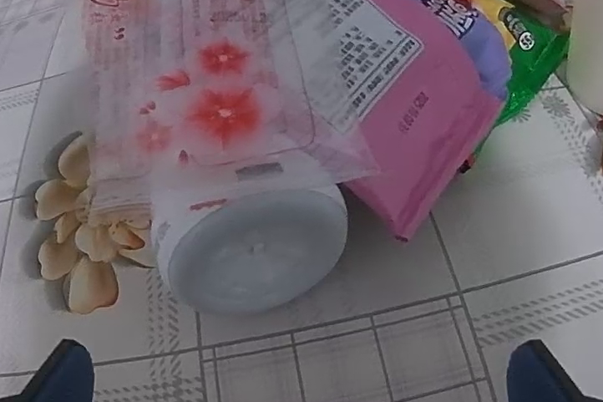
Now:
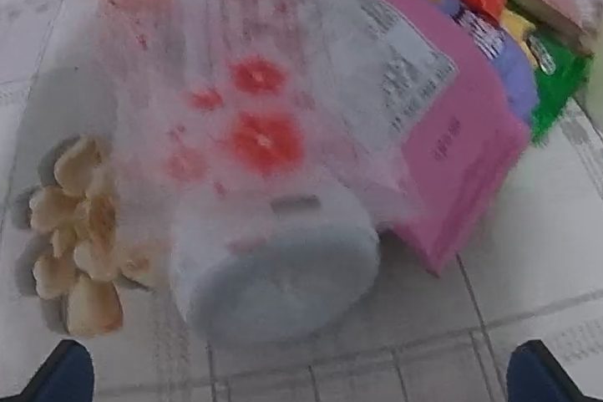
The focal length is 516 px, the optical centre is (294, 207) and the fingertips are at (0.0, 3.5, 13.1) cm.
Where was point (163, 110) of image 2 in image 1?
[138, 94]
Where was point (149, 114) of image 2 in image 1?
[127, 98]
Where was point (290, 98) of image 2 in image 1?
[253, 76]
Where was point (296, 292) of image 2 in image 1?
[268, 259]
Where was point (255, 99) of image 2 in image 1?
[219, 77]
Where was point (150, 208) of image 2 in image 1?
[128, 182]
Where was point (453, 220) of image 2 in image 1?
[422, 188]
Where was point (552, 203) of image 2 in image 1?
[531, 174]
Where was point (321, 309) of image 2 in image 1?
[295, 276]
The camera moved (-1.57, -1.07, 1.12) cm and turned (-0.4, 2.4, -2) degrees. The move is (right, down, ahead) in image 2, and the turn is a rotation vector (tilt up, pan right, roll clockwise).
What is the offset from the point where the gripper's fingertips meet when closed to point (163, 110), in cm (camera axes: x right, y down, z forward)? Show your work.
Match in image 1: (138, 94)
Lens distortion: too large to triangulate
Estimated depth ≈ 12.6 cm
Right of the camera = (x - centre x) × depth / focal length = (163 - 294) × 12.6 / 516 = -3.2 cm
Down from the camera = (y - centre y) × depth / focal length = (110 - 207) × 12.6 / 516 = -2.4 cm
Offset = (right, down, depth) - fingertips = (-3.2, -2.4, 12.6) - (0.0, 3.5, 13.1) = (-3.2, -5.9, -0.5) cm
Between the fingers? no
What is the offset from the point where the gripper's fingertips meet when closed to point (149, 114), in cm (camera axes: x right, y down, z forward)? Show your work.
Match in image 1: (127, 98)
Lens distortion: too large to triangulate
Estimated depth ≈ 12.5 cm
Right of the camera ≈ -3.7 cm
Down from the camera ≈ -2.3 cm
Offset = (right, down, depth) - fingertips = (-3.7, -2.3, 12.5) - (0.0, 3.5, 13.1) = (-3.7, -5.8, -0.6) cm
Between the fingers? no
